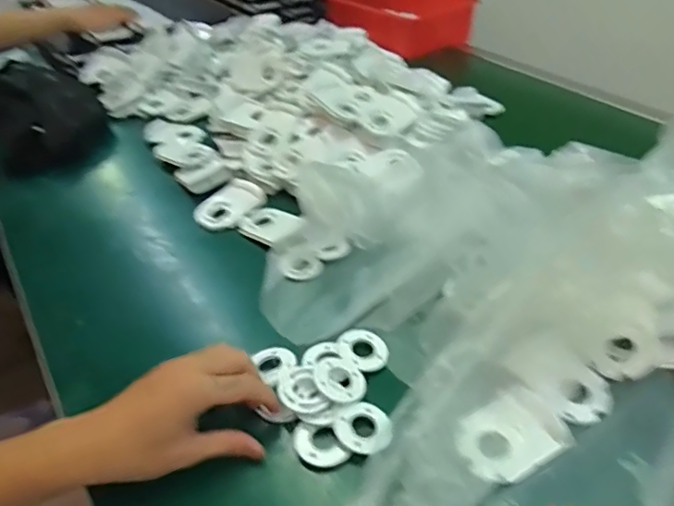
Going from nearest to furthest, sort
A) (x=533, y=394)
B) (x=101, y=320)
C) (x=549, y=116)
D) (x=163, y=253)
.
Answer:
1. (x=533, y=394)
2. (x=101, y=320)
3. (x=163, y=253)
4. (x=549, y=116)

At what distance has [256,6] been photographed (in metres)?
1.235

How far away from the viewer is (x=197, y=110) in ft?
2.922

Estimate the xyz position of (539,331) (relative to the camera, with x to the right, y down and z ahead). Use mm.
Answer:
(165, 64, 427)

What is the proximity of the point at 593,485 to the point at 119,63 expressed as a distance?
0.974 metres

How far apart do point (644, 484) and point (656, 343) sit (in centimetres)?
11.9

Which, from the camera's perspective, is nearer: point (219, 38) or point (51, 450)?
point (51, 450)

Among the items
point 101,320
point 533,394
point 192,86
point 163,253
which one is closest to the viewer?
point 533,394

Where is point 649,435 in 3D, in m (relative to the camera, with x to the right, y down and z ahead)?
(0.241, 0.141, 0.402)

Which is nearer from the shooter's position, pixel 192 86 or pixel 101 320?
pixel 101 320

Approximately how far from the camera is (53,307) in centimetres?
52.8

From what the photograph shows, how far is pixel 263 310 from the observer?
19.81 inches

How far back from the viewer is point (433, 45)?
1138mm

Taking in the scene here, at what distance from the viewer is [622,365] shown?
1.460 feet

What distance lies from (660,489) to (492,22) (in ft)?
5.424

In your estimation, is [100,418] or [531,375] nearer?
[100,418]

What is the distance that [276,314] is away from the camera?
499 millimetres

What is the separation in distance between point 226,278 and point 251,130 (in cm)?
28.5

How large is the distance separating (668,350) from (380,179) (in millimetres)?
301

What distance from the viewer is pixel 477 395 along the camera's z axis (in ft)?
1.365

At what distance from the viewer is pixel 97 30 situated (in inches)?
41.74

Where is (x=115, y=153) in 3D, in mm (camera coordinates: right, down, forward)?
(-337, -152, 809)

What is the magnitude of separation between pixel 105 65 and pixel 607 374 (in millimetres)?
960
